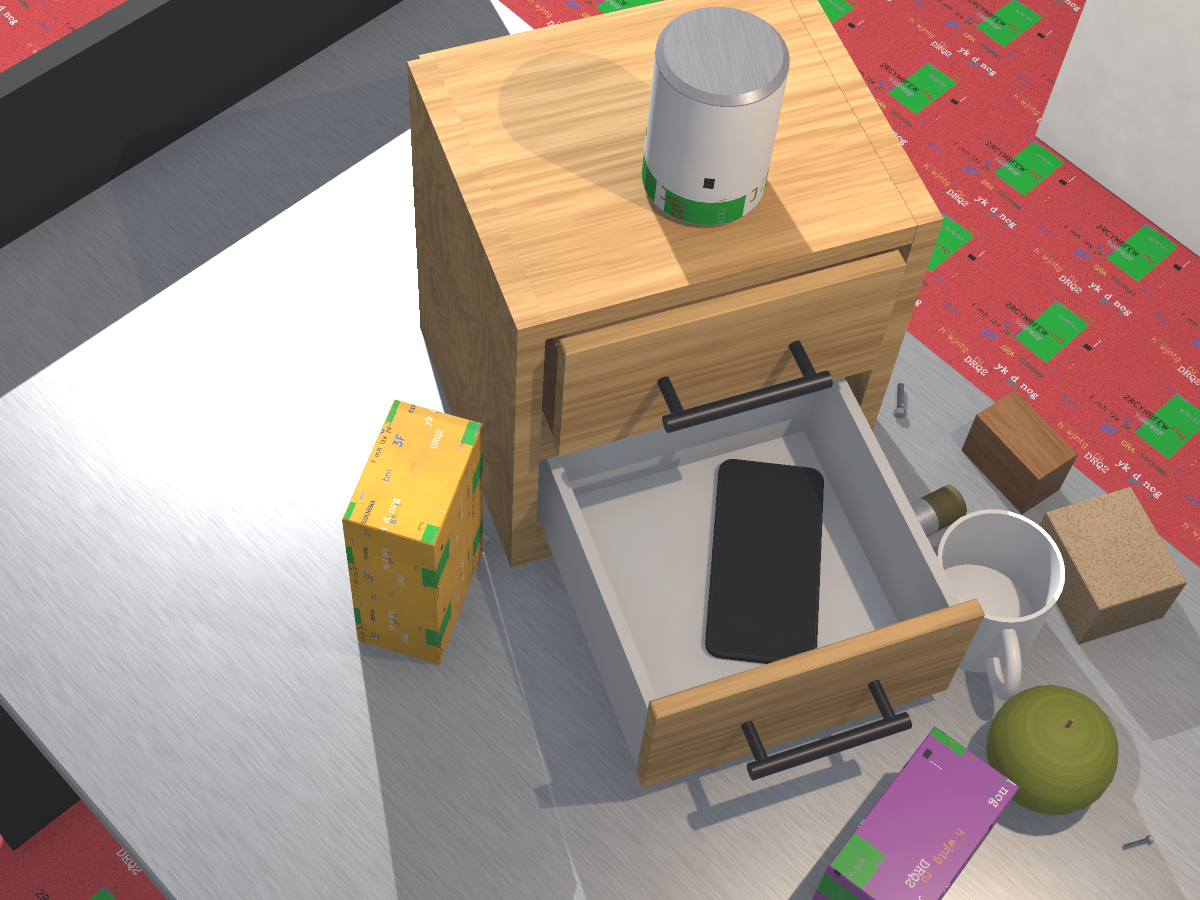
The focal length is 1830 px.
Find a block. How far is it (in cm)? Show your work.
Pixel: (1018, 452)
Edges: (980, 412), (1056, 491)
Span in the image = √((1056 − 980)² + (491 − 412)²) = 110 px
Physical span ≈ 8.0 cm
Distance = focal length × physical span ÷ span in the image = 1830 × 8.0 ÷ 110 = 133.1 cm
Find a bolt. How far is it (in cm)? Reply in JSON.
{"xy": [900, 402], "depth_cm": 135.2}
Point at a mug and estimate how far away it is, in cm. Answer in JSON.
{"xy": [1003, 587], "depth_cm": 127.7}
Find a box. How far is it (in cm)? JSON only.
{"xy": [415, 530], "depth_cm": 109.2}
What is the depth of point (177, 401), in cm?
132.6
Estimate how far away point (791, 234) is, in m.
1.078
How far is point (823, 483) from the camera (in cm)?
128.7
